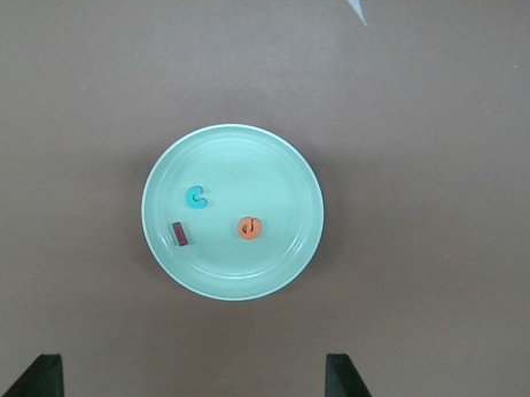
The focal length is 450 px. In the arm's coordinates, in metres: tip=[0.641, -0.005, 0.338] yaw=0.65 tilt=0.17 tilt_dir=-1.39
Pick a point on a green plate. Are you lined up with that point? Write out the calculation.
Green plate: pixel (251, 173)
Where the gripper would land: (238, 177)
Error right in the picture: about 0.014 m
Error up in the picture: about 0.004 m
Picture right, in the arm's axes = (cos(yaw), sin(yaw)) = (cos(0.65), sin(0.65)) = (0.796, 0.605)
Picture up, in the arm's axes = (-sin(yaw), cos(yaw)) = (-0.605, 0.796)
Move = error right * picture right + error up * picture up = 0.014 * (0.796, 0.605) + 0.004 * (-0.605, 0.796) = (0.009, 0.012) m
New position = tip + move = (0.641, -0.005) + (0.009, 0.012) = (0.650, 0.007) m
Distance to move = sqrt(0.009^2 + 0.012^2) = 0.015 m
Lined up (within 0.02 m)? 0.015 < 0.02, so yes
